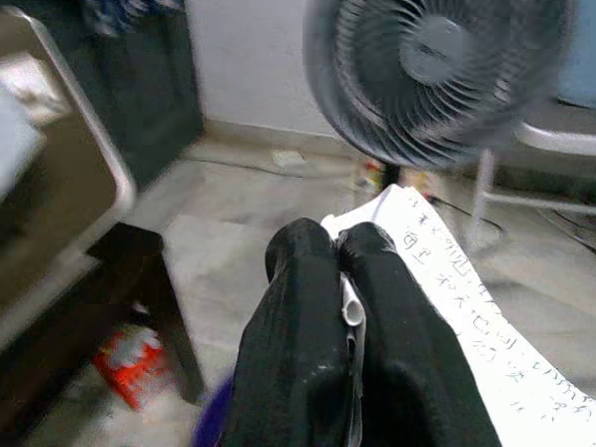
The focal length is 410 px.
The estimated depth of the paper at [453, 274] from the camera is 11.1 cm.
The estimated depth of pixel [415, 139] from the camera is 45.7 cm.
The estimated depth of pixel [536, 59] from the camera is 39.1 cm.
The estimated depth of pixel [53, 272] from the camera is 39.3 cm.
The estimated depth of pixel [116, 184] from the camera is 45.4 cm.
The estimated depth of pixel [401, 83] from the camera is 43.0 cm.
